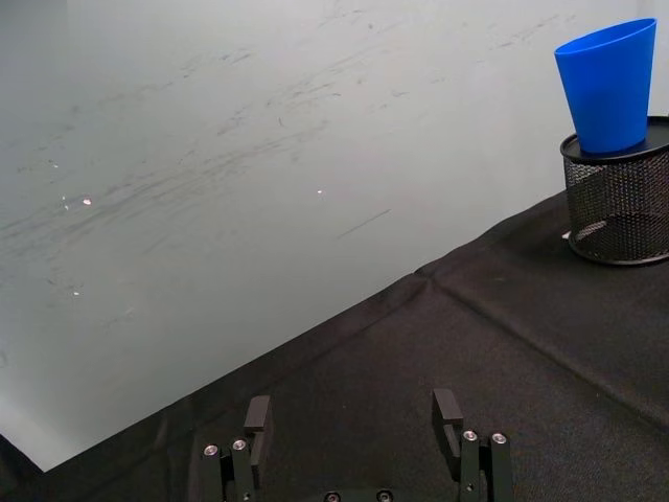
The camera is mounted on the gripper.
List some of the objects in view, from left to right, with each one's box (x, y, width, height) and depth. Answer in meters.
1. blue plastic cup: [555, 18, 101, 136], 0.287 m
2. black mesh pencil holder: [560, 117, 109, 148], 0.322 m

